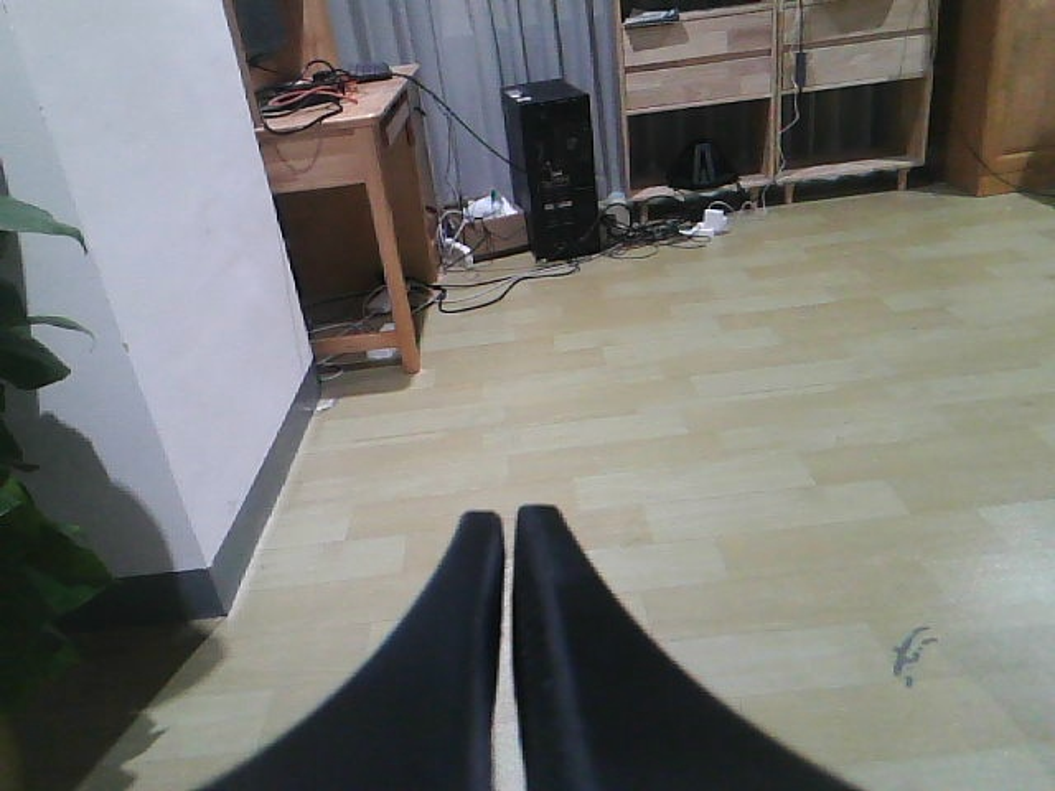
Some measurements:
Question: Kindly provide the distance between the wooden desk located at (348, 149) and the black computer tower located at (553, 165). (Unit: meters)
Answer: approx 1.03 meters

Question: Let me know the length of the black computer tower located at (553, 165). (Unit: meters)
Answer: Somewhere around 0.68 meters.

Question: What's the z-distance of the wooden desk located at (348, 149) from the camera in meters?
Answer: The depth is 2.10 meters.

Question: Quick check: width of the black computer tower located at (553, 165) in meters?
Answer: That'd be about 0.26 meters.

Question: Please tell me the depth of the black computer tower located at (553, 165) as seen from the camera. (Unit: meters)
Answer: Maybe 2.94 meters.

